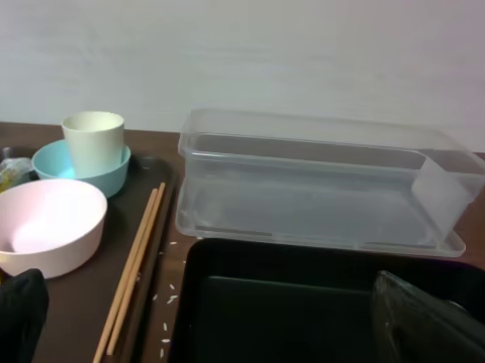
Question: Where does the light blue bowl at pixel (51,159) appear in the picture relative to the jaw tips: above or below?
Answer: In the picture, the light blue bowl at pixel (51,159) is above the jaw tips.

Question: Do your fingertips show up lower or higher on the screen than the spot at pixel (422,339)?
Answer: In the photo, the fingertips appear higher than the spot at pixel (422,339).

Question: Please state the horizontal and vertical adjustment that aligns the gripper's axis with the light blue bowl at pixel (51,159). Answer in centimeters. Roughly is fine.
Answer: Shift 20 cm left and 8 cm down.

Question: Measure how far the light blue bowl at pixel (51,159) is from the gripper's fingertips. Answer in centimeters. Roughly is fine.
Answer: About 39 cm from the light blue bowl.

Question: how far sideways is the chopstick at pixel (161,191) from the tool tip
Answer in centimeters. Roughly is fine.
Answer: It comes to 6 cm left.

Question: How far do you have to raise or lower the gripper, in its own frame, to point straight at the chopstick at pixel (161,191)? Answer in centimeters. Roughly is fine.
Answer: You'd move 12 cm down.

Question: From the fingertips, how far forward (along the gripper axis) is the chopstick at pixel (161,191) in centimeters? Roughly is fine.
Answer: I'd say 31 cm.

